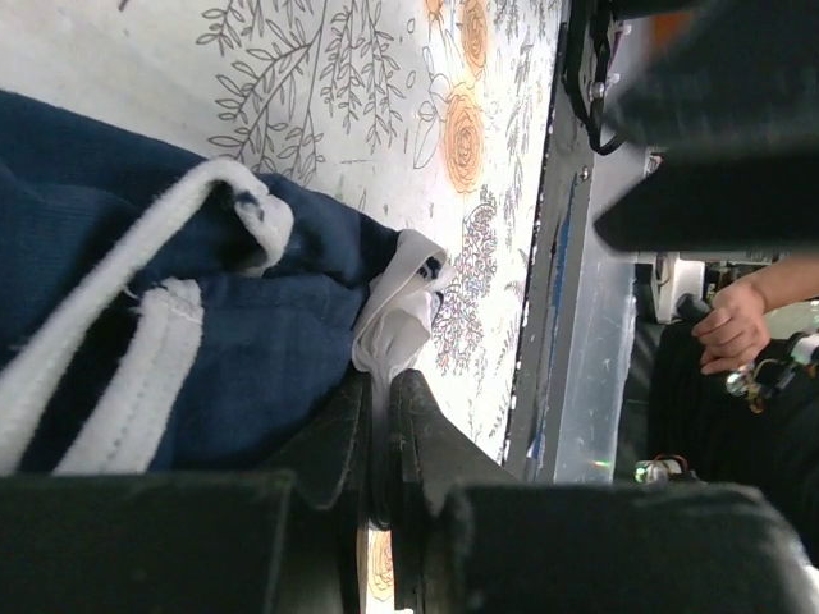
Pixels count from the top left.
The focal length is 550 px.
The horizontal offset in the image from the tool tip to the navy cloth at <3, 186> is 5 centimeters left.
